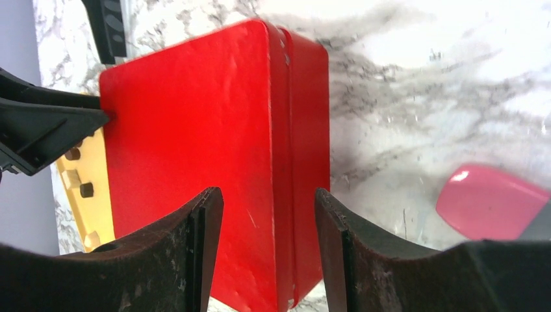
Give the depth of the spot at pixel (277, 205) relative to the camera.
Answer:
17.9 cm
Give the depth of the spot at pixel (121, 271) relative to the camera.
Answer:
5.4 cm
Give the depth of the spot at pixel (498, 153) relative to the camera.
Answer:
16.7 cm
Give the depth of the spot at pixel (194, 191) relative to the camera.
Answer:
22.9 cm
